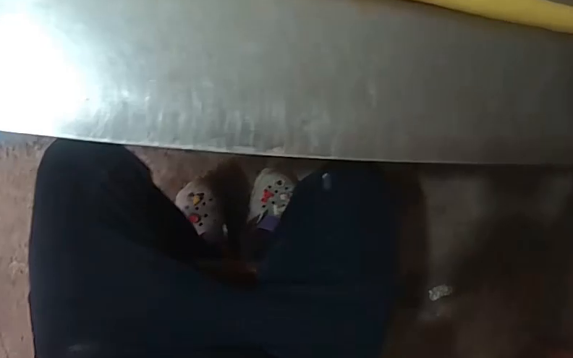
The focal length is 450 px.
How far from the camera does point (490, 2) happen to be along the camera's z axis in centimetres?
33.3

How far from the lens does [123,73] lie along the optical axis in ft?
0.975

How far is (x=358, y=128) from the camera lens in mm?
333

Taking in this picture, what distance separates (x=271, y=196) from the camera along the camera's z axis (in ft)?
3.452

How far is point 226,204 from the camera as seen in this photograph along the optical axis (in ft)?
3.407

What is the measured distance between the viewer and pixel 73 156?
52.9 cm

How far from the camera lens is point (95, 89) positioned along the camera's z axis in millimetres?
292

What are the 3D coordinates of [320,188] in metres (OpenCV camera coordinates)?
(0.049, 0.014, 0.648)

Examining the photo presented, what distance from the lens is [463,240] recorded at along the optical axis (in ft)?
4.200

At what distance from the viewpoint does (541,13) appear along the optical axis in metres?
0.348
